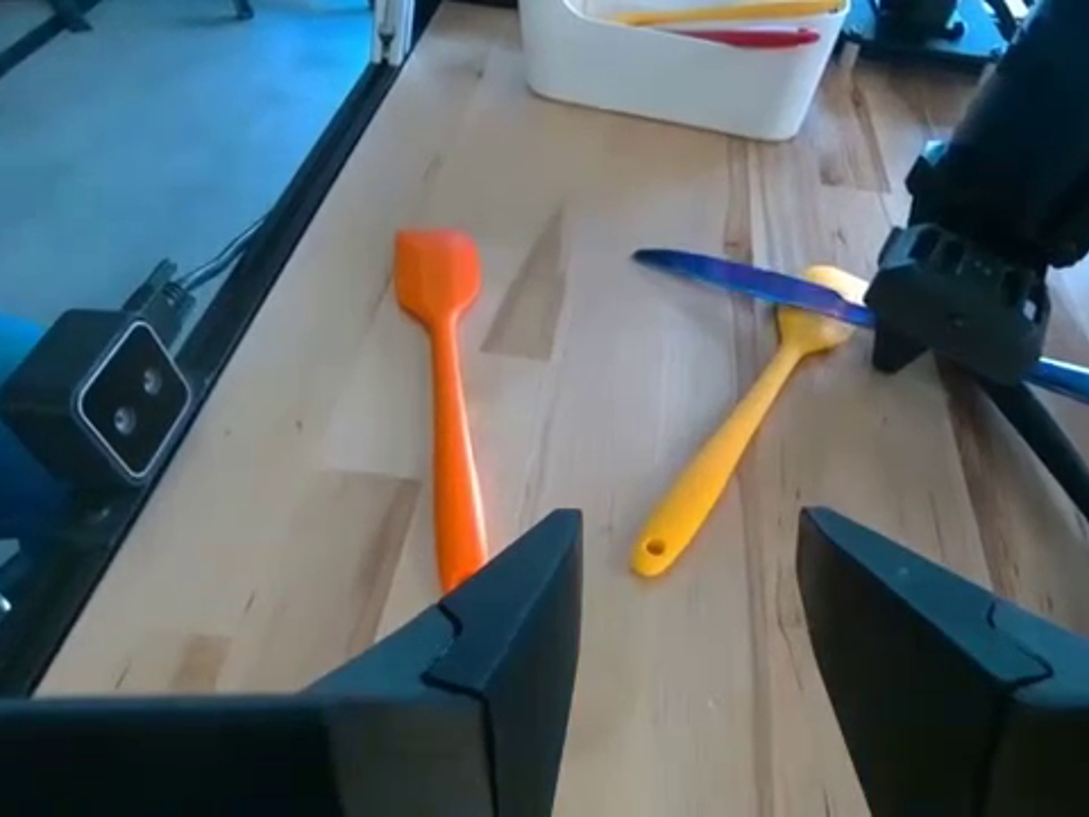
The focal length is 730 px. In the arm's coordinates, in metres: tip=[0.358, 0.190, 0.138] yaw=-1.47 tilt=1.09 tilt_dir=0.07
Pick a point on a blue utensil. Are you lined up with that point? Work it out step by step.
Blue utensil: pixel (720, 273)
Spot straight below the gripper: (640, 795)
Error right in the picture ≈ 0.042 m
Error up in the picture ≈ 0.236 m
Picture right, in the arm's axes = (cos(yaw), sin(yaw)) = (cos(-1.47), sin(-1.47)) = (0.101, -0.995)
Picture up, in the arm's axes = (-sin(yaw), cos(yaw)) = (0.995, 0.101)
Move = error right × picture right + error up × picture up = 0.042 × (0.101, -0.995) + 0.236 × (0.995, 0.101) = (0.239, -0.018) m
Target = tip + move = (0.358, 0.190) + (0.239, -0.018) = (0.597, 0.172) m
Length of the move = √(0.239² + (-0.018)²) = 0.240 m
Lined up (within 0.02 m)? 0.240 ≥ 0.02, so no
